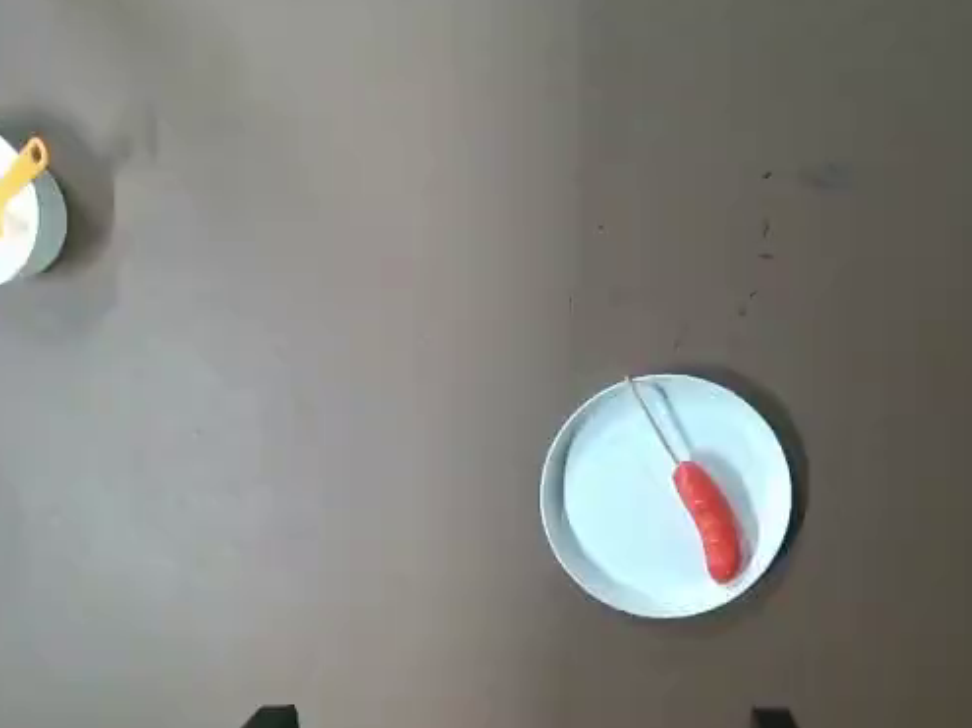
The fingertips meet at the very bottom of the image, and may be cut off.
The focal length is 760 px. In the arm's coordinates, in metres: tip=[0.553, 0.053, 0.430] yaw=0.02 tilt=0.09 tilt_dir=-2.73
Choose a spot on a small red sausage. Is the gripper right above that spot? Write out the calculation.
Small red sausage: pixel (698, 489)
Spot straight below the gripper: (608, 438)
Gap right in the picture: about 0.064 m
Gap up in the picture: about -0.033 m
Picture right, in the arm's axes = (cos(yaw), sin(yaw)) = (cos(0.02), sin(0.02)) = (1.000, 0.020)
Picture up, in the arm's axes = (-sin(yaw), cos(yaw)) = (-0.020, 1.000)
Move = gap right * picture right + gap up * picture up = 0.064 * (1.000, 0.020) + (-0.033) * (-0.020, 1.000) = (0.065, -0.032) m
Target = tip + move = (0.553, 0.053) + (0.065, -0.032) = (0.618, 0.021) m
Distance to move = sqrt(0.065^2 + (-0.032)^2) = 0.072 m
Lined up (within 0.02 m)? 0.072 >= 0.02, so no
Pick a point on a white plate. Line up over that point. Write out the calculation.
White plate: pixel (619, 528)
Spot straight below the gripper: (608, 438)
Gap right in the picture: about 0.009 m
Gap up in the picture: about -0.069 m
Picture right, in the arm's axes = (cos(yaw), sin(yaw)) = (cos(0.02), sin(0.02)) = (1.000, 0.020)
Picture up, in the arm's axes = (-sin(yaw), cos(yaw)) = (-0.020, 1.000)
Move = gap right * picture right + gap up * picture up = 0.009 * (1.000, 0.020) + (-0.069) * (-0.020, 1.000) = (0.010, -0.069) m
Target = tip + move = (0.553, 0.053) + (0.010, -0.069) = (0.563, -0.016) m
Distance to move = sqrt(0.010^2 + (-0.069)^2) = 0.070 m
Lined up to begin with (within 0.02 m)? 0.070 >= 0.02, so no
